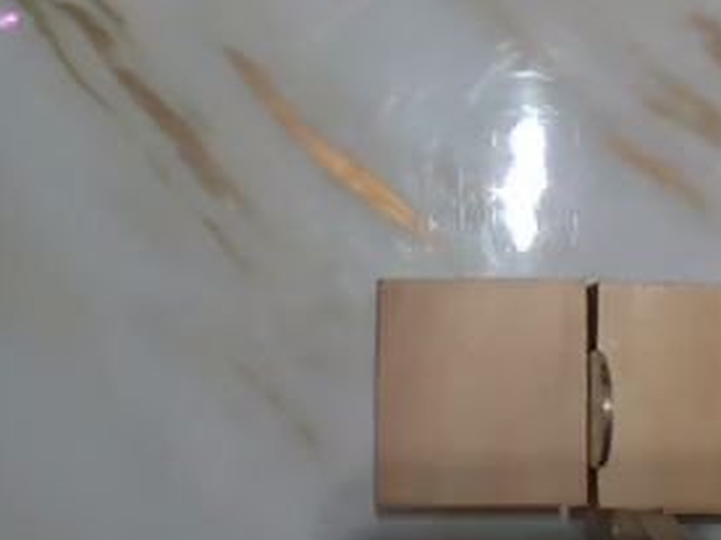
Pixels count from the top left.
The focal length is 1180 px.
Prompt: Estimate the distance between the camera and point (656, 252).
a) 0.554 m b) 1.011 m c) 0.167 m d) 0.304 m
Response: d

Prompt: Can you tell how far the thin coin at pixel (604, 402) is from the camera?
a) 0.147 m b) 0.437 m c) 0.253 m d) 0.085 m
Response: c

Prompt: how far is it the thin coin at pixel (604, 402) to point (321, 533)
a) 0.089 m b) 0.037 m c) 0.058 m
Response: a

Prompt: Point (488, 446) and point (213, 462): which one is nearer to the camera?
a) point (488, 446) b) point (213, 462)
Response: a

